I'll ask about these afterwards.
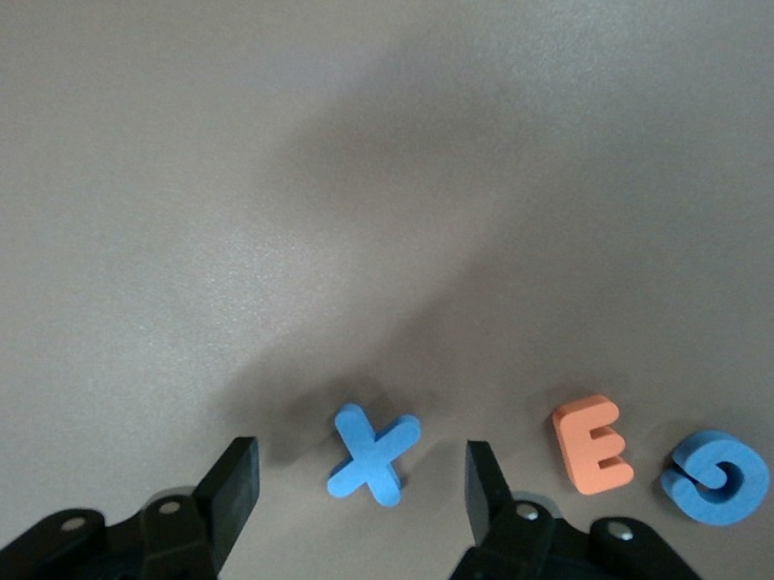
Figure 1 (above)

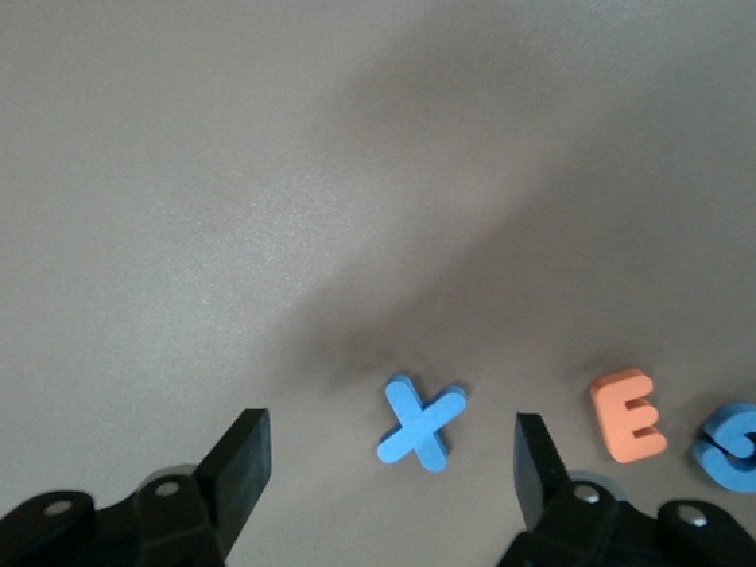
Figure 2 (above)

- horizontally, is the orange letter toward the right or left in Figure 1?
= right
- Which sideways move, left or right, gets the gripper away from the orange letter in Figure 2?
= left
